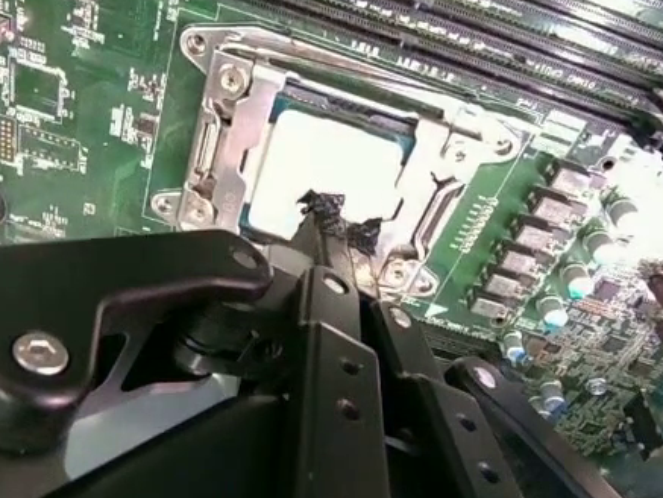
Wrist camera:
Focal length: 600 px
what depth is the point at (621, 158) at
18.6 cm.
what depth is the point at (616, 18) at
16.1 cm.
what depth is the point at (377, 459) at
7.4 cm.
